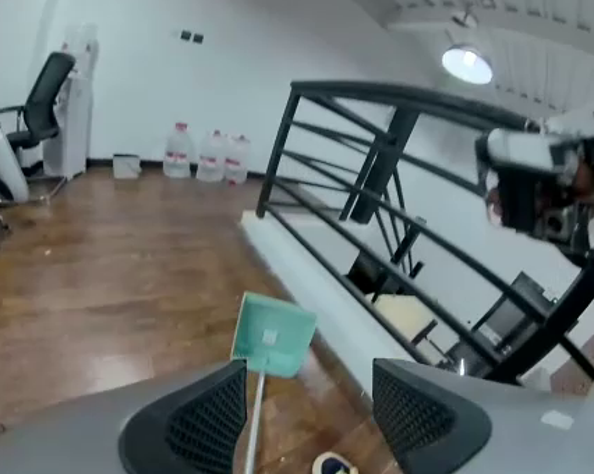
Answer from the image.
camera-to-pan at pixel x=273, y=333 distance: 23.6 inches
the handle at pixel x=254, y=434 observed depth: 15.4 inches
point x=307, y=460 camera distance: 14.3 inches
point x=134, y=216 depth from viewpoint: 43.7 inches
viewer distance to point x=272, y=133: 94.0 inches
estimated depth of point x=123, y=202: 47.4 inches
point x=293, y=449 distance from lens: 15.1 inches
point x=216, y=169 depth: 80.8 inches
